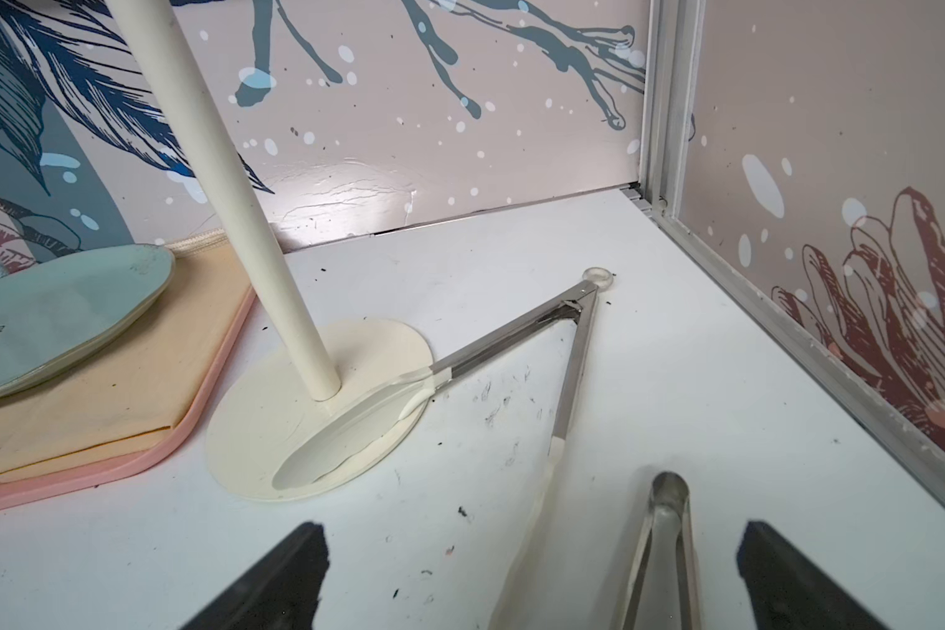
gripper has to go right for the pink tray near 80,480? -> no
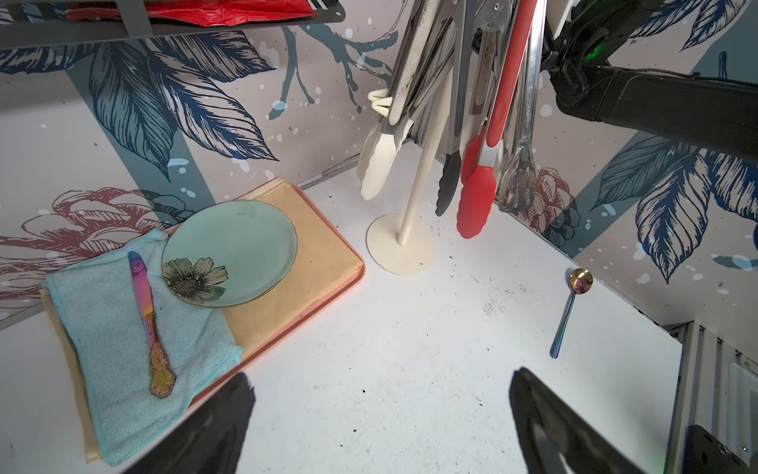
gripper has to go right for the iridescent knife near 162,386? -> no
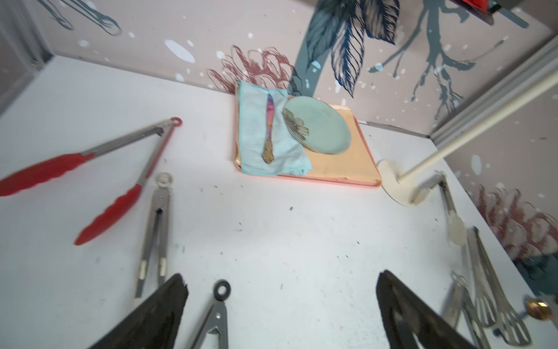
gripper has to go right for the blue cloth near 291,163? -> yes
